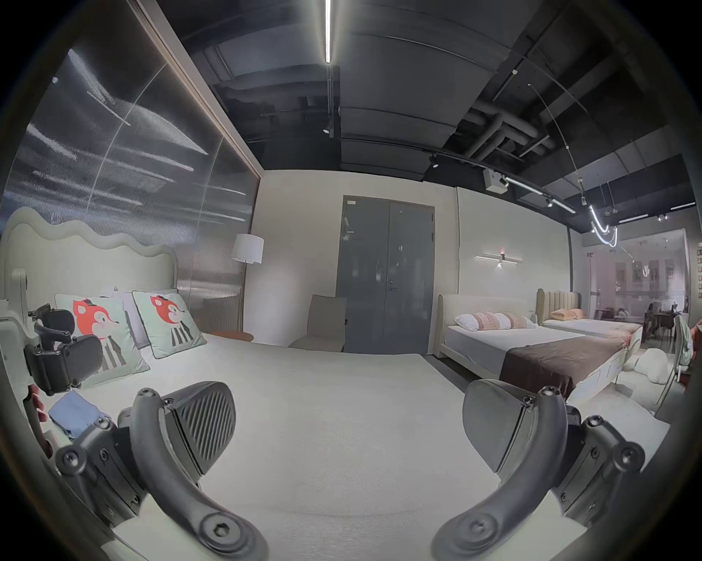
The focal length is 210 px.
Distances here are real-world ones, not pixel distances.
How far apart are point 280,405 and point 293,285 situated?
234.4 centimetres

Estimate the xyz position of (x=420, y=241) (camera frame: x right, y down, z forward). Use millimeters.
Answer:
(1061, -618, 3021)

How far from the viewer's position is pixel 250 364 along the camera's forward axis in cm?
94.0

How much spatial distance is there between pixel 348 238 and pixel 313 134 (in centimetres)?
201.6

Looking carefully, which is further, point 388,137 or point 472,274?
point 472,274

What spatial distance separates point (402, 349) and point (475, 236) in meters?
2.219

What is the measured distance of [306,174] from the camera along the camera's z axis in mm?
2971

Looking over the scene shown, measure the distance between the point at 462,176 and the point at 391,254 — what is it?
2.070 metres

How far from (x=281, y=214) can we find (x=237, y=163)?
101.4 cm

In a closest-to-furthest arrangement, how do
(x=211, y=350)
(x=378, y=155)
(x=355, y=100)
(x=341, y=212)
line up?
(x=211, y=350) → (x=355, y=100) → (x=378, y=155) → (x=341, y=212)

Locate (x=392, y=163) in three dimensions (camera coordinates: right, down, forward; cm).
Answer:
(60.4, -174.1, 270.5)

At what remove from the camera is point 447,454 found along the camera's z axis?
1.301 ft

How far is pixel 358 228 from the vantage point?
2.978 m

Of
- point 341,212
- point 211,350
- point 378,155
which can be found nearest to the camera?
point 211,350

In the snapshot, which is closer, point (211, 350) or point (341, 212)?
point (211, 350)

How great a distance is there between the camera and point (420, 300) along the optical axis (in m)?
2.992

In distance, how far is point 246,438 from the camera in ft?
1.358

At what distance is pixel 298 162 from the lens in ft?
9.759

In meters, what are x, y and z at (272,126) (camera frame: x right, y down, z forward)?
(-1.433, -2.817, 2.919)

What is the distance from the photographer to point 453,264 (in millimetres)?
3027

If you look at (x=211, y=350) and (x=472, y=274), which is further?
(x=472, y=274)

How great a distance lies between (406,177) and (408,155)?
1.909 feet

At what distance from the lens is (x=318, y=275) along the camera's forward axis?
290.9 centimetres
